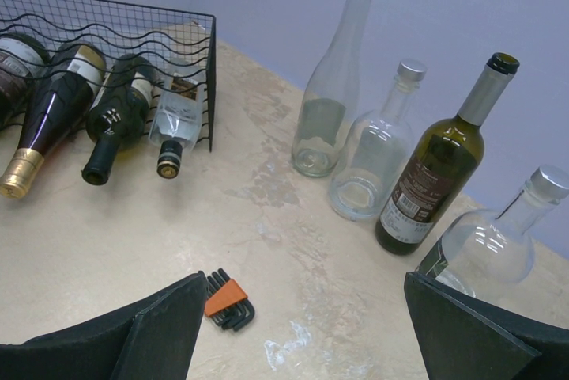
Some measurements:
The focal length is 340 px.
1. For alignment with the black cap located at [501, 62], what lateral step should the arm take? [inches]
7.4 inches to the right
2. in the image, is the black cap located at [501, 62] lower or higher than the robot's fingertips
higher
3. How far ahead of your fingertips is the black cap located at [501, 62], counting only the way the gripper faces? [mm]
238 millimeters
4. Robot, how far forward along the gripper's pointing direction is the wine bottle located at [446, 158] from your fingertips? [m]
0.226 meters
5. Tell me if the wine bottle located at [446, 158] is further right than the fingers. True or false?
true
